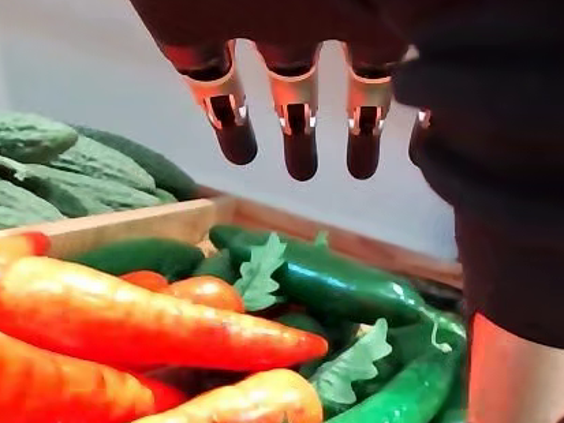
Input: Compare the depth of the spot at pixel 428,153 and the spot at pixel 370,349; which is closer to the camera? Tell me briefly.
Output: That would be the spot at pixel 428,153.
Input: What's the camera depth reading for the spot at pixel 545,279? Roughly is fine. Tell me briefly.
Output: The depth is 0.06 meters.
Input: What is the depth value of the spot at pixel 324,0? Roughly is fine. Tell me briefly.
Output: That's 0.08 meters.
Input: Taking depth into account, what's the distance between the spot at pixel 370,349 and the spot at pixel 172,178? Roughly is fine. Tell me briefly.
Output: Looks like 0.37 meters.
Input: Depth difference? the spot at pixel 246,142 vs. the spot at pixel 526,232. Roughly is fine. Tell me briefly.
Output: 0.14 meters farther.
